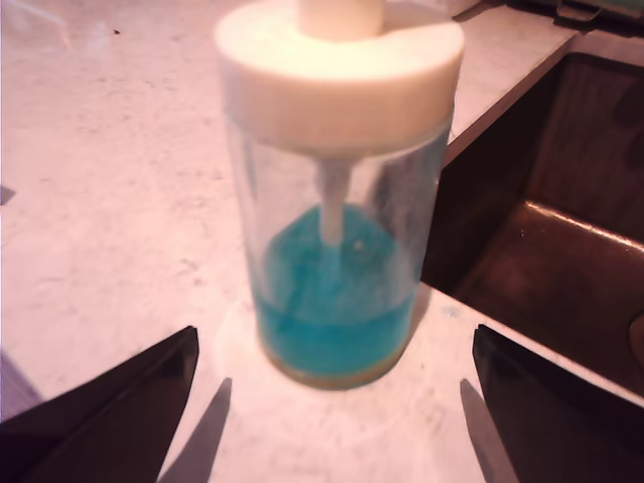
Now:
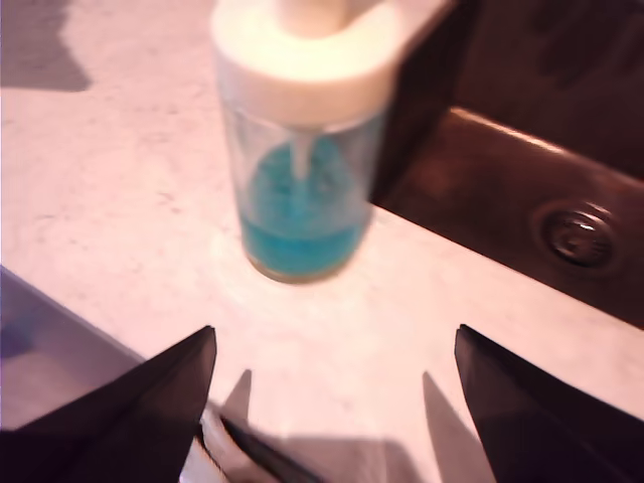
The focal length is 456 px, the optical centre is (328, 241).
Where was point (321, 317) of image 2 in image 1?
[355, 438]
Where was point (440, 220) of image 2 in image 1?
[514, 325]
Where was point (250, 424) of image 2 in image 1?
out of view
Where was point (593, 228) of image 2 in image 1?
out of view
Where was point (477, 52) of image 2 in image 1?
[552, 145]
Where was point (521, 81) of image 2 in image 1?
[605, 175]
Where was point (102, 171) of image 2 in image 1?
[124, 238]
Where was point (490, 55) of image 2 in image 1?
[567, 148]
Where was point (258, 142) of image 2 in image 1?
[270, 181]
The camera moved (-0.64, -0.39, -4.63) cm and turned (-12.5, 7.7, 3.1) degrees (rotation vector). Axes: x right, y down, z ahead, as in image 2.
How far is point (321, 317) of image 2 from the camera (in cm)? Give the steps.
Match in image 1: (355, 438)
Lens distortion: small
Without the rotation = (355, 438) rotated by (12.5, -7.7, -3.1) degrees = (301, 328)
Shift in x = 301 - 321 = -20 px
Pixels from centre = 301 - 328 = -27 px
Depth = (focal length * move right - pixels from centre * move ahead) / shift = (456 * (-0.64) - (-27) * (-4.63)) / (-20) = (-291.84 - 125.01) / (-20) = -416.85 / (-20) = 20.8 cm
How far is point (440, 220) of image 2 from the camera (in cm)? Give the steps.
Match in image 1: (514, 325)
Lens distortion: small
Without the rotation = (514, 325) rotated by (12.5, -7.7, -3.1) degrees = (445, 215)
Shift in x = 445 - 440 = 5 px, too small to triangulate
Depth ~ 52.0 cm
